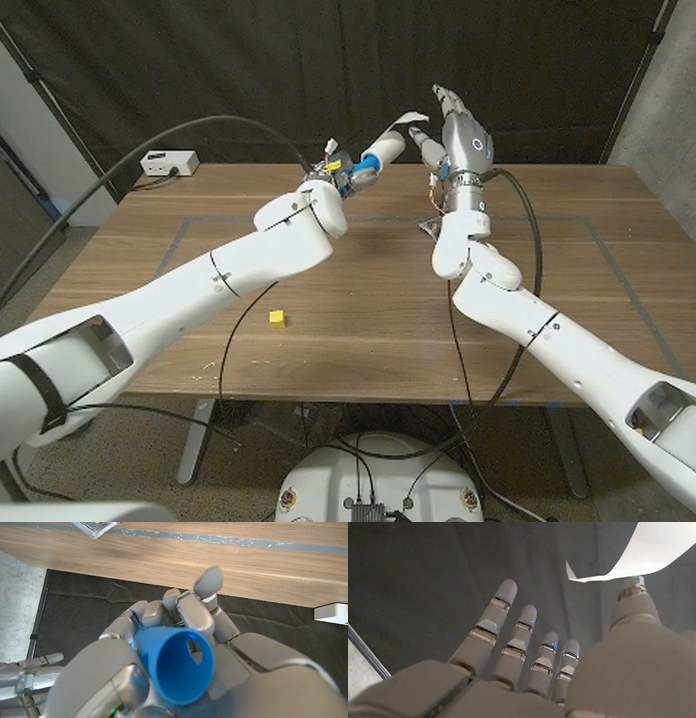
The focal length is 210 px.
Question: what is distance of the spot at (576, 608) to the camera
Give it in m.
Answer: Estimated at 0.516 metres.

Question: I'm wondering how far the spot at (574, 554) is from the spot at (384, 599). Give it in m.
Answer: About 0.479 metres, straight-line.

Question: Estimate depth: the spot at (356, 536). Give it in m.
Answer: Roughly 0.514 metres.

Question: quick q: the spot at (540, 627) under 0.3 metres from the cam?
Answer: nope

